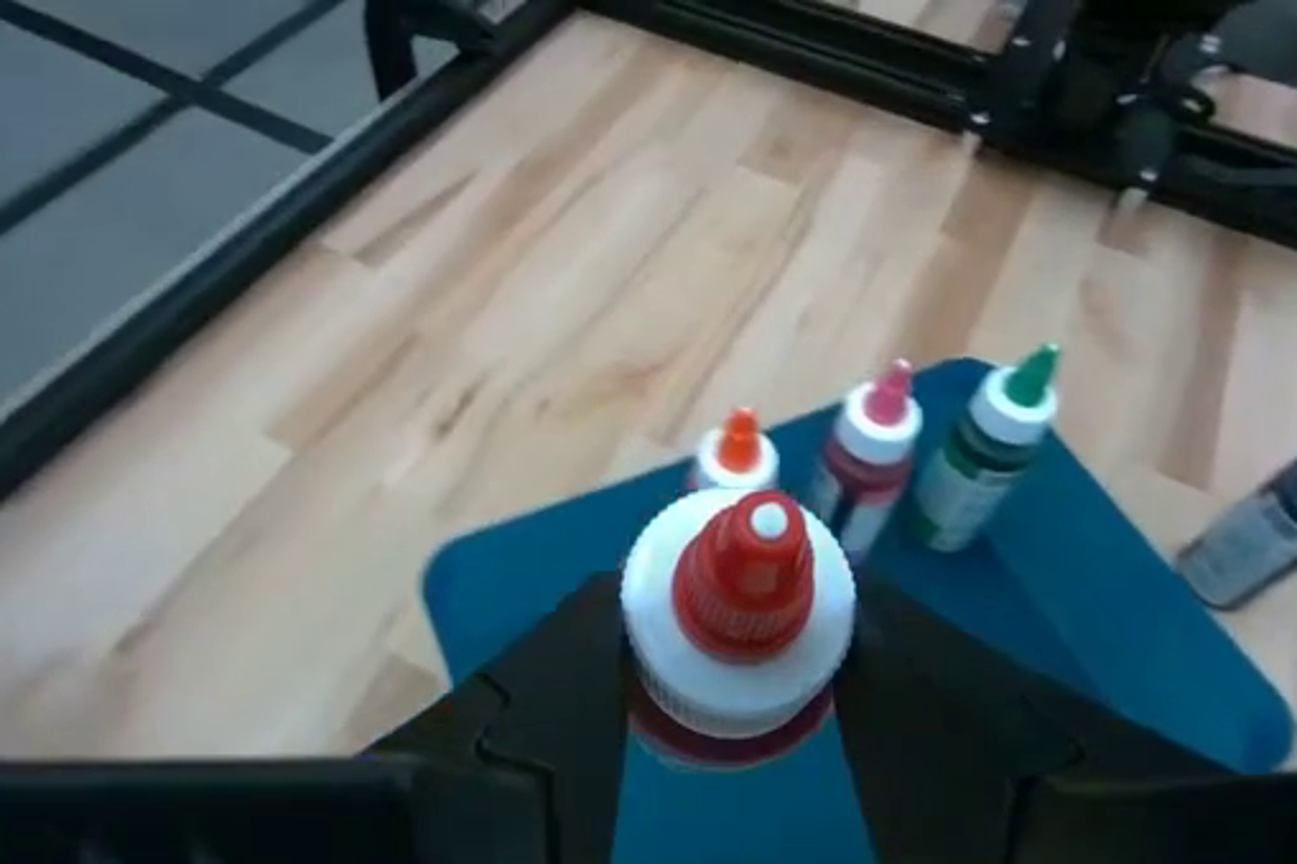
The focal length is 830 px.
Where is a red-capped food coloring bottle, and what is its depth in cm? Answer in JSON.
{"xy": [865, 472], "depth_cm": 30.4}
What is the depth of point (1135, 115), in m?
0.525
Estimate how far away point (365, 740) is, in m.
0.321
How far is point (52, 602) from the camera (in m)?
0.345
